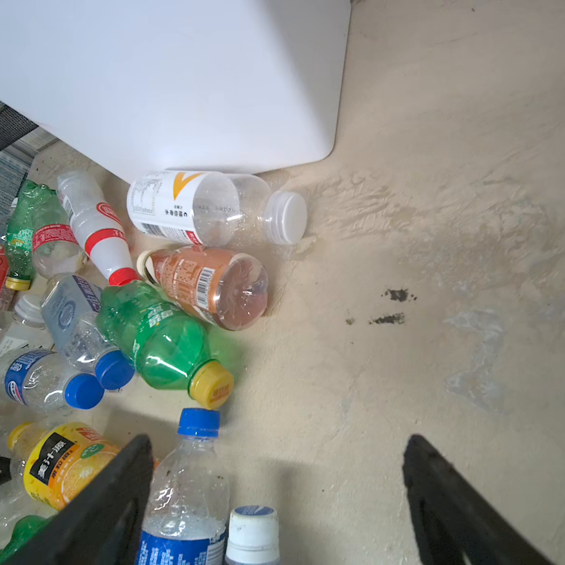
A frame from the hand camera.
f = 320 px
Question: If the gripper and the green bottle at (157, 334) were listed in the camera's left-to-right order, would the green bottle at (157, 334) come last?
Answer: no

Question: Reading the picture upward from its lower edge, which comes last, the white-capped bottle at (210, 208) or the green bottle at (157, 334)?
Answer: the white-capped bottle

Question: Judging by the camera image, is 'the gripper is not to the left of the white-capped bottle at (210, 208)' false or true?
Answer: true

